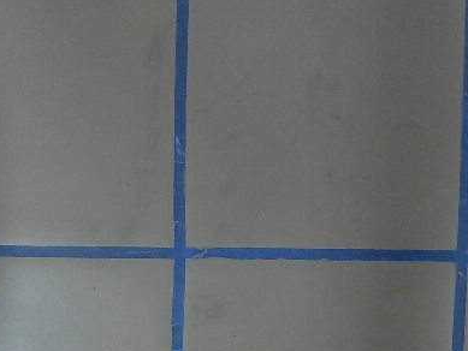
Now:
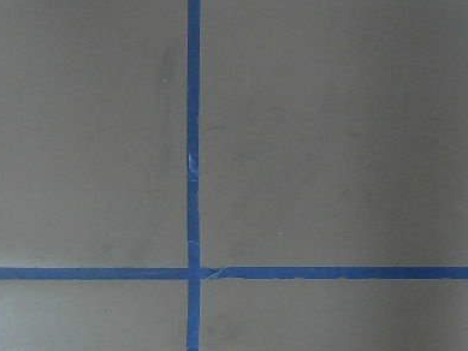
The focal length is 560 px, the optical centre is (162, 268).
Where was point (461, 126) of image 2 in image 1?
[445, 111]
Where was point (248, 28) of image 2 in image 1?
[235, 13]
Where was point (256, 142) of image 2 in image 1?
[242, 125]
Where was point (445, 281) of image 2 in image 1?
[427, 264]
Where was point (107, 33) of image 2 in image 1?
[98, 17]
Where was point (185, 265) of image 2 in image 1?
[171, 244]
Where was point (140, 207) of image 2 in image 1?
[127, 188]
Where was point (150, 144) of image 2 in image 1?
[139, 127]
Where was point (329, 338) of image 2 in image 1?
[310, 318]
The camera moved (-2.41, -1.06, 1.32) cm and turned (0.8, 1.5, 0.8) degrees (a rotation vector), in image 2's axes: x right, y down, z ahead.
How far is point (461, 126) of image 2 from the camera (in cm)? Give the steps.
Match in image 1: (445, 111)
Lens distortion: small
With the camera's turn undone = (445, 111) rotated by (-0.8, -1.5, -0.8) degrees = (424, 118)
Parallax in x = 424 - 461 = -37 px
Pixels from centre = 424 - 162 = 262 px
Depth = (focal length * move right - pixels from centre * move ahead) / parallax = (560 * (-2.41) - 262 * 1.32) / (-37) = (-1349.6 - 345.84) / (-37) = -1695.44 / (-37) = 45.8 cm
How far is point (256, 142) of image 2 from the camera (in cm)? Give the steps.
Match in image 1: (242, 125)
Lens distortion: small
With the camera's turn undone = (242, 125) rotated by (-0.8, -1.5, -0.8) degrees = (225, 133)
Parallax in x = 225 - 256 = -31 px
Pixels from centre = 225 - 162 = 63 px
Depth = (focal length * move right - pixels from centre * move ahead) / parallax = (560 * (-2.41) - 63 * 1.32) / (-31) = (-1349.6 - 83.16) / (-31) = -1432.76 / (-31) = 46.2 cm
